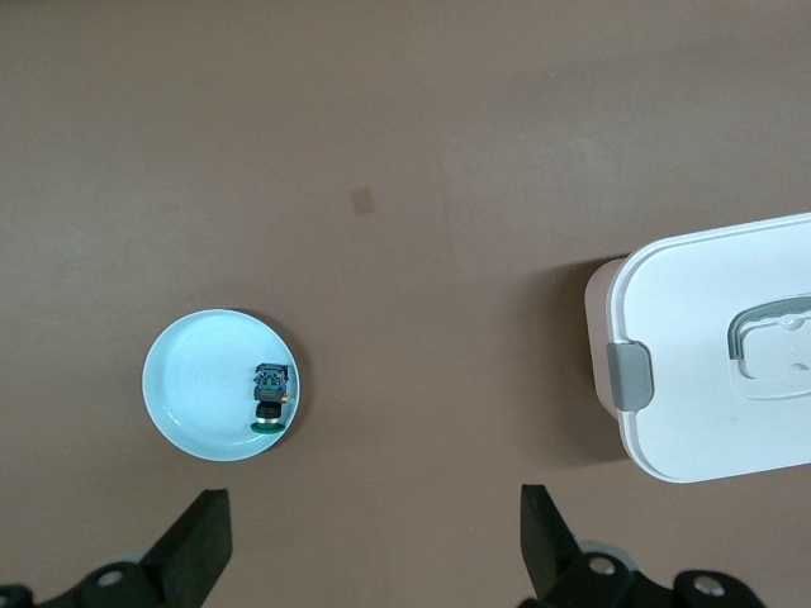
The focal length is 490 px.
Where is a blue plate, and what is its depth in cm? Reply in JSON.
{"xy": [200, 364], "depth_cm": 59.0}
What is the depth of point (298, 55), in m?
0.553
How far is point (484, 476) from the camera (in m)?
0.620
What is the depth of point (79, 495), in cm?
61.0
